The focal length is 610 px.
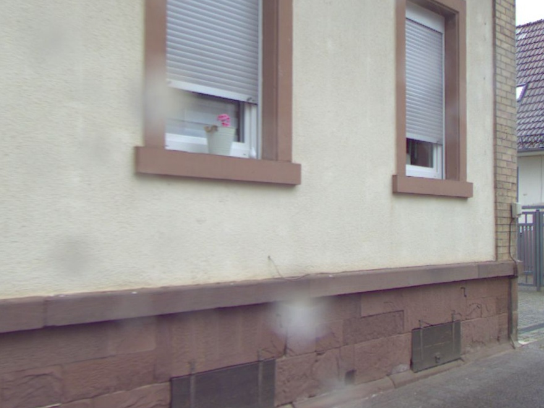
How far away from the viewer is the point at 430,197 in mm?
6158

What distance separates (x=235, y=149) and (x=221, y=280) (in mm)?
1010

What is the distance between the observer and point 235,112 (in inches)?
186

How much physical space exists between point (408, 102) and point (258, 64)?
83.5 inches

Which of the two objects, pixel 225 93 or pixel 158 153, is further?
pixel 225 93

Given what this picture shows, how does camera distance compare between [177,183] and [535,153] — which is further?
[535,153]

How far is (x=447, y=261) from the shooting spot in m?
6.28

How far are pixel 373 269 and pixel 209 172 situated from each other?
1.98 meters

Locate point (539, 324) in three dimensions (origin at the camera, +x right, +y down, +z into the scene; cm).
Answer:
(372, 162, 890)

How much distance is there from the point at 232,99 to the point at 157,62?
3.24ft

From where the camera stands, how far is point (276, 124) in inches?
181

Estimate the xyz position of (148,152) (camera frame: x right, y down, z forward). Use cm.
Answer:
(-76, -30, 370)

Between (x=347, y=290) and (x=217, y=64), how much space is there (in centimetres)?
203

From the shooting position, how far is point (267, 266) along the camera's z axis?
451 cm

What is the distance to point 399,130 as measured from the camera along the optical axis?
5.80m

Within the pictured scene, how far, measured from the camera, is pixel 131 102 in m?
3.69

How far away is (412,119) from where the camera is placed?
6.26 m

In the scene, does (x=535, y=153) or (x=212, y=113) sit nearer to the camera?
(x=212, y=113)

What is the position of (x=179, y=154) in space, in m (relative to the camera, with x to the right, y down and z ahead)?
(-0.59, -0.30, 3.86)

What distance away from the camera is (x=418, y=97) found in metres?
6.35

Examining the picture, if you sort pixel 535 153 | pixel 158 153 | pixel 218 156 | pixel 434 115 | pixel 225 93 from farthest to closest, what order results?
1. pixel 535 153
2. pixel 434 115
3. pixel 225 93
4. pixel 218 156
5. pixel 158 153

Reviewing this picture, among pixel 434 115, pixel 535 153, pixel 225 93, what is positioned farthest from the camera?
pixel 535 153

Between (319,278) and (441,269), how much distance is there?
184 cm
